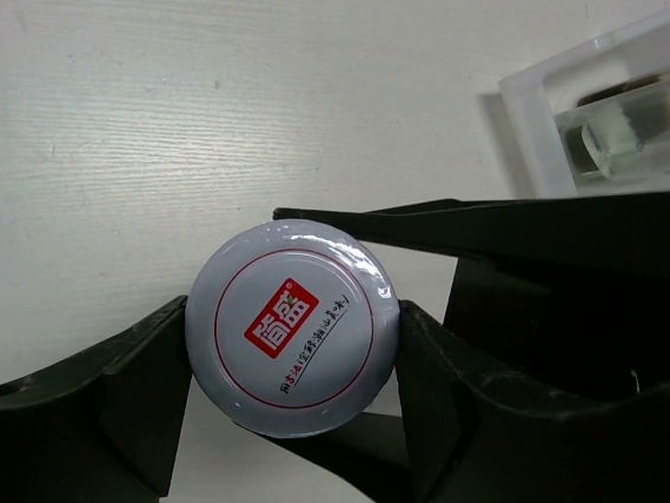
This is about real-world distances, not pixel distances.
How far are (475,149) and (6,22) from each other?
33.9cm

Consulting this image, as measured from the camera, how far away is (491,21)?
15.38 inches

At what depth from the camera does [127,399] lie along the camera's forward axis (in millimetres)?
91

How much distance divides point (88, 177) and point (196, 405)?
16.6 centimetres

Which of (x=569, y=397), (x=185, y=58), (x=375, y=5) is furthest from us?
(x=375, y=5)

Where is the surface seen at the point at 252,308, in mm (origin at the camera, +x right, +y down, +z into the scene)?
(-22, 15, 124)

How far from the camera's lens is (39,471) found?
0.063 metres

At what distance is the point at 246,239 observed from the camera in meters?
0.127

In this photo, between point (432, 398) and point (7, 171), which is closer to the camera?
point (432, 398)

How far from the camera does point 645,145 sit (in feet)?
1.270

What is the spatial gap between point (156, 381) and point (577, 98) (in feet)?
1.461

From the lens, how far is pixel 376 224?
145 mm

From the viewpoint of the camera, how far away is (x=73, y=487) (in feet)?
0.234

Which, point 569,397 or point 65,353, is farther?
point 65,353

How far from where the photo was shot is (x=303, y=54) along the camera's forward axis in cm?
33.2

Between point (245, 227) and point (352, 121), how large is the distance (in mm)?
114

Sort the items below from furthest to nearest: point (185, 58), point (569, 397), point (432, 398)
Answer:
1. point (185, 58)
2. point (432, 398)
3. point (569, 397)

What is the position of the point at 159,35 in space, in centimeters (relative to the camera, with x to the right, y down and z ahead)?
(-11.5, -14.1, 29.6)

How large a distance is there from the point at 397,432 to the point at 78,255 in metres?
0.233

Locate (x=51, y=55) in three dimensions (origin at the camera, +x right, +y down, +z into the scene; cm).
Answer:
(-17.4, -12.0, 27.3)

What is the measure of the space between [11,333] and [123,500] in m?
0.238

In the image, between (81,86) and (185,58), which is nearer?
(81,86)

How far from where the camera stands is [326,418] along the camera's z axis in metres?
0.128
